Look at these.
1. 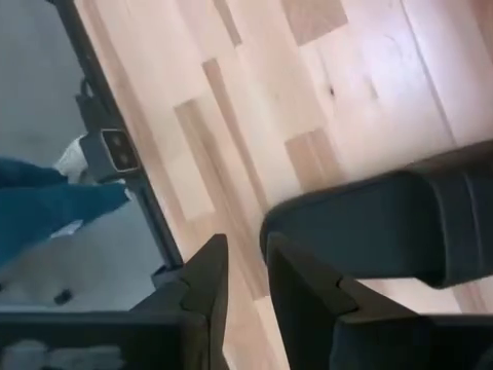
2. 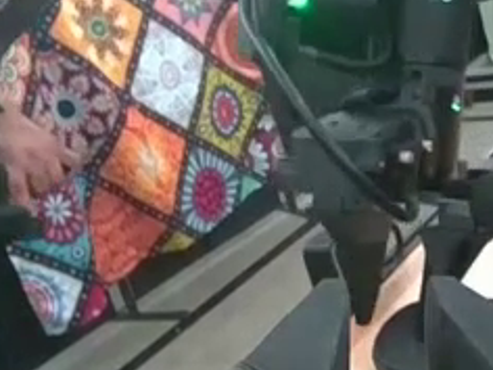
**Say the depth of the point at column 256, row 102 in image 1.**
About 31.7 cm

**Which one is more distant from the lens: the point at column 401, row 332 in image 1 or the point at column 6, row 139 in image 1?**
The point at column 6, row 139 in image 1

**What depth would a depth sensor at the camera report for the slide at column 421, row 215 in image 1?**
About 27.4 cm

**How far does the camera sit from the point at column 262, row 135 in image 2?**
About 295.3 cm

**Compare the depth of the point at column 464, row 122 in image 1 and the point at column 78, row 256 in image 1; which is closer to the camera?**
The point at column 464, row 122 in image 1

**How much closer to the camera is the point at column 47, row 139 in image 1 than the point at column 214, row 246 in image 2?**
145.0 cm

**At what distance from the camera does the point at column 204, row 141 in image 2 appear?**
About 269.6 cm

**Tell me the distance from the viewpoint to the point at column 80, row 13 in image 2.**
About 230.8 cm

